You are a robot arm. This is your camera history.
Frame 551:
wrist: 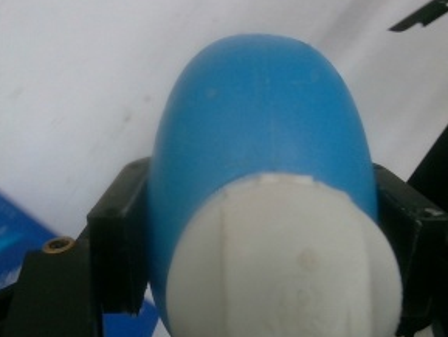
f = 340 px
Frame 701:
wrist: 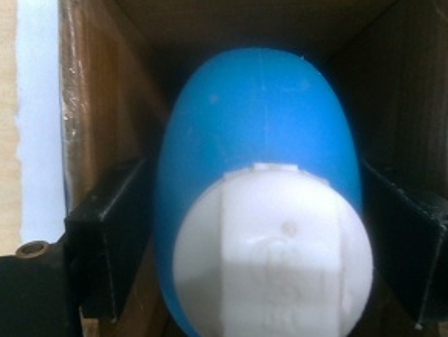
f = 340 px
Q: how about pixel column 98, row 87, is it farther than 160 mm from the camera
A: No
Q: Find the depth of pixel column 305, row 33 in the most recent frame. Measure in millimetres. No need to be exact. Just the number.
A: 124
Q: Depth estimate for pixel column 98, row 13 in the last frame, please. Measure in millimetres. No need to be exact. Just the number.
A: 90
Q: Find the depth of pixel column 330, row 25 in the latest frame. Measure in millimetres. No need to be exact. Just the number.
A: 112
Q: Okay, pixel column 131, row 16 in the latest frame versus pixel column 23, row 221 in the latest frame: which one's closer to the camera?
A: pixel column 131, row 16 in the latest frame
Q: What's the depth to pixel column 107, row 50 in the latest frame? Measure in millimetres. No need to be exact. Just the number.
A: 96
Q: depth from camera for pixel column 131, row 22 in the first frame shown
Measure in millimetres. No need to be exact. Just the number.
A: 363
